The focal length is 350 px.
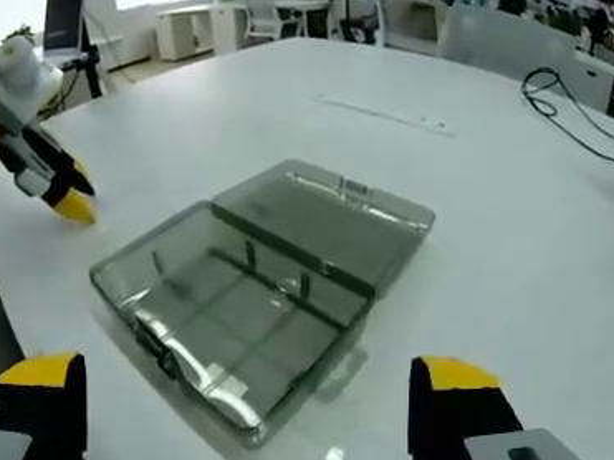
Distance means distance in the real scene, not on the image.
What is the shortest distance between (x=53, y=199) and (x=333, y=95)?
1.690 feet

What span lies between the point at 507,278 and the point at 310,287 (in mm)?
180

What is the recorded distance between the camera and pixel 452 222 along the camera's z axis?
0.336m

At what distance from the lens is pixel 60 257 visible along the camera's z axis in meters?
0.283

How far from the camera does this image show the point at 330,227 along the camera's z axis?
0.941ft

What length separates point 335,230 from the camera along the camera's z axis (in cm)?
28.4

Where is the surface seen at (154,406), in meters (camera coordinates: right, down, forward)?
(-0.091, 0.114, 0.186)

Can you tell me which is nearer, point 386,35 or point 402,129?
point 402,129

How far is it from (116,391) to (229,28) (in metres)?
4.007

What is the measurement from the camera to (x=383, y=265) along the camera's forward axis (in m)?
0.251

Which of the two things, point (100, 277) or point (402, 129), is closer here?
point (100, 277)

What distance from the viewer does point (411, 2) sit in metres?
1.732

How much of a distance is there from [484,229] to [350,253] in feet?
0.545

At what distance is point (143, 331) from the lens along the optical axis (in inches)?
7.21

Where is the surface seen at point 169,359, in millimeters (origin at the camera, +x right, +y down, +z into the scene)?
(-72, 72, 171)

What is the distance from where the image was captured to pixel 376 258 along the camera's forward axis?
0.843 ft

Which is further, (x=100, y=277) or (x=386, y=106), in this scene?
(x=386, y=106)
